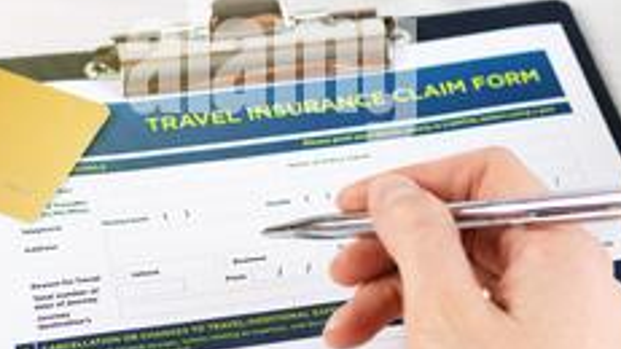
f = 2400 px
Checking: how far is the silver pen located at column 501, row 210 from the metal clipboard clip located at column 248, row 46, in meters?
Approximately 0.15 m.

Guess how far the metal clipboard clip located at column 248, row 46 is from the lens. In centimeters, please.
Approximately 83 cm.

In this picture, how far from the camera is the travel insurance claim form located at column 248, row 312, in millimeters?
Approximately 760 mm.

